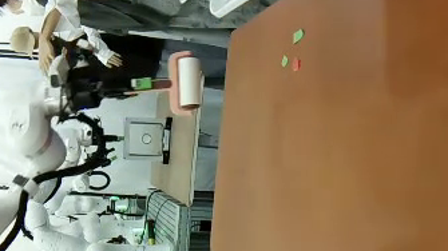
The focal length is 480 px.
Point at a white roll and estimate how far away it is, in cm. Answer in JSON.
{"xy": [189, 66], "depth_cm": 98.2}
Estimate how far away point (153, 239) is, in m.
2.717
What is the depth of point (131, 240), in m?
2.948
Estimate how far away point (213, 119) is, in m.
2.311
